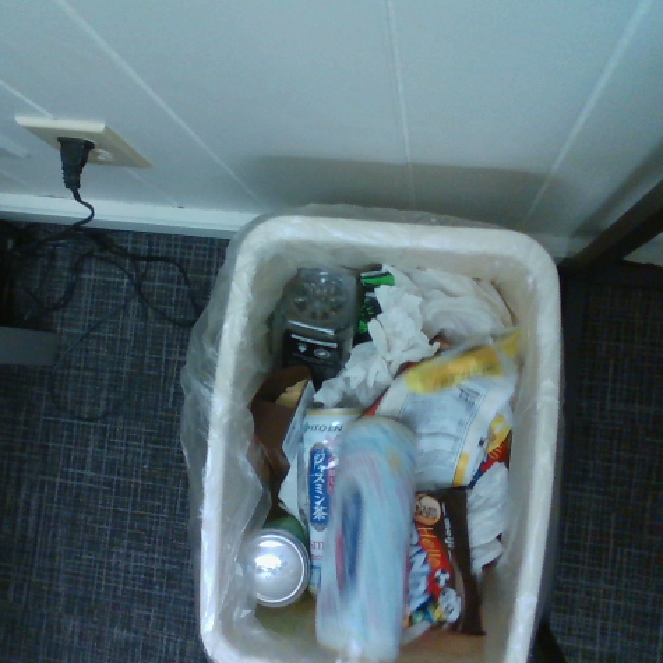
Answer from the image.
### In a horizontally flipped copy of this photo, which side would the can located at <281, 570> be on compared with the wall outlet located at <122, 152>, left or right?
left

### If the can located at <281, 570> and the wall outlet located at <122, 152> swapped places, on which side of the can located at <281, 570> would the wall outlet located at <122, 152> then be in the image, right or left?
right

